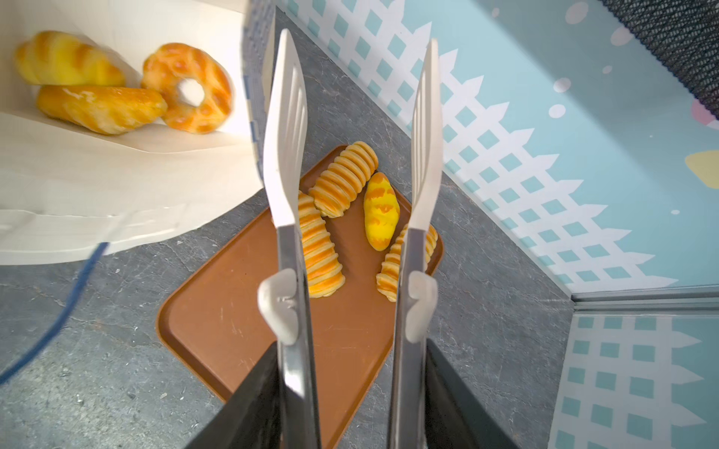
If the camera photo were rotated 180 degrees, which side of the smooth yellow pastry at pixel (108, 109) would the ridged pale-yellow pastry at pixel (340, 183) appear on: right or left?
Left
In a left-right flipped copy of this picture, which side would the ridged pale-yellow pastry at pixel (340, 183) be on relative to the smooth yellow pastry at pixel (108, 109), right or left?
Left
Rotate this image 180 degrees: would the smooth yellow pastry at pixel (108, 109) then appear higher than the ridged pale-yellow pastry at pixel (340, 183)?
No
